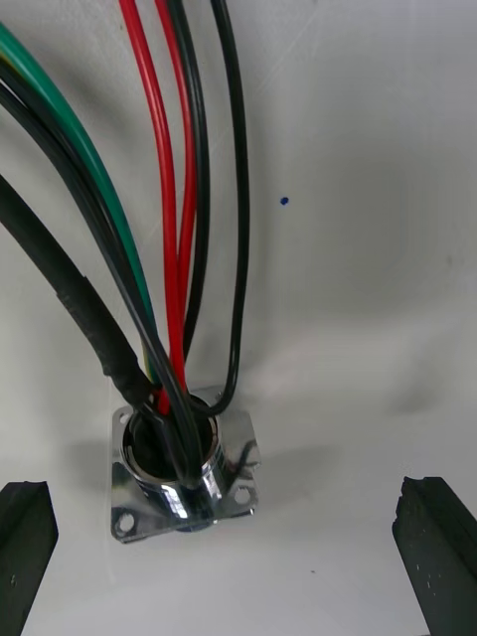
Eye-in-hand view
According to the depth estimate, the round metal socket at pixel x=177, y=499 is 0.08 m from the camera.
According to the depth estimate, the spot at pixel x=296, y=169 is 0.09 m from the camera.
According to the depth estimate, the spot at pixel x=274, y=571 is 0.16 m from the camera.
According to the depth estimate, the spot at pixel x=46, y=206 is 0.08 m from the camera.
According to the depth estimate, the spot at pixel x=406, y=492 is 0.10 m from the camera.
